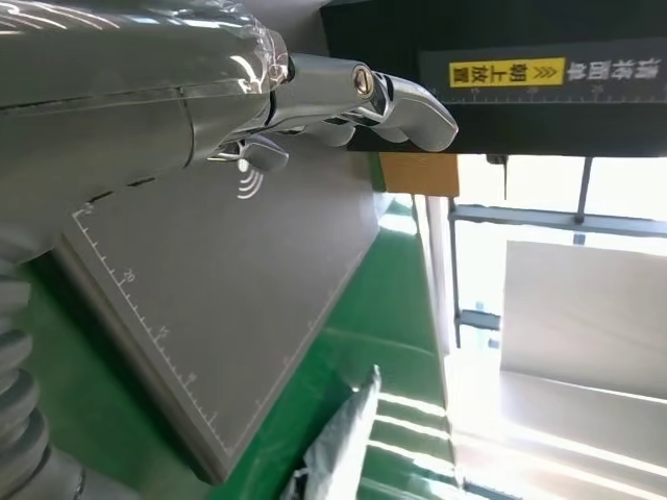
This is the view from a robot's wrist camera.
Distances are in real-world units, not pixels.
distance from pixel (175,216) to pixel (610,228) is roughly 275.6 centimetres
The distance from the camera to pixel (610,228) is 248.4 centimetres.
The image puts pixel (171,398) at a depth of 29.1 centimetres.
Pixel (175,216) is at a depth of 27.3 centimetres.
Along the camera's viewing axis, pixel (615,127) is 33.5 centimetres out.
distance from pixel (427,25) to pixel (182,307) is roughly 28.5 centimetres
Along the camera's viewing axis, pixel (661,259) is 240.1 centimetres out.
The depth at pixel (182,307) is 28.8 centimetres.
